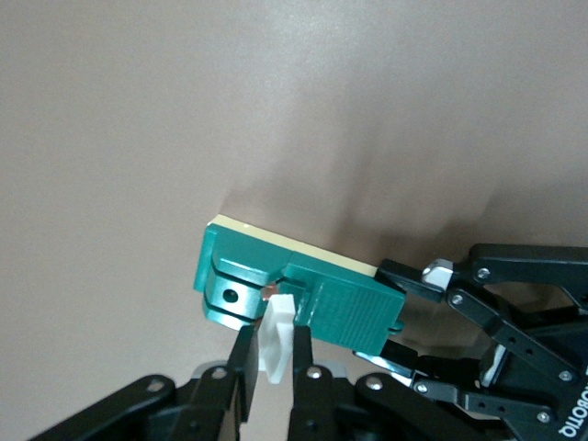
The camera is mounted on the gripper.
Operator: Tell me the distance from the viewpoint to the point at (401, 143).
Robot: approx. 19.1cm
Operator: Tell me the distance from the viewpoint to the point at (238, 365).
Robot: approx. 12.7cm
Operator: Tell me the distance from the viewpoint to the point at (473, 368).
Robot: approx. 20.2cm
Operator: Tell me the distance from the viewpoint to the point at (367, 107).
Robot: approx. 18.8cm
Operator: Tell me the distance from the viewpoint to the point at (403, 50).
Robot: approx. 17.7cm
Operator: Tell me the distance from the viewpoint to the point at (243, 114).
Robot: approx. 19.9cm
